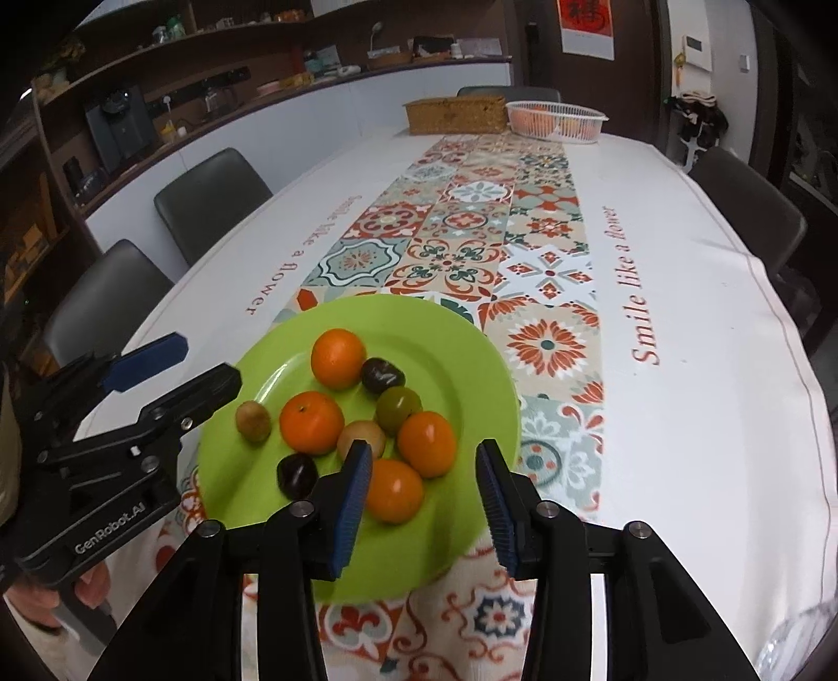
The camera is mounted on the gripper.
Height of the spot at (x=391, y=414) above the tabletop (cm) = 2.8
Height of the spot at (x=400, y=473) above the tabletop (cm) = 3.1
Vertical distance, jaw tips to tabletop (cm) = 6.0
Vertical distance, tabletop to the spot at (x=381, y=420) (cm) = 2.5
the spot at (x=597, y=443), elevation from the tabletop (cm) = 0.0
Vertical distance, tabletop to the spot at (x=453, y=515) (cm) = 1.7
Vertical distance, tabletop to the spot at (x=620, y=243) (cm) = 0.0
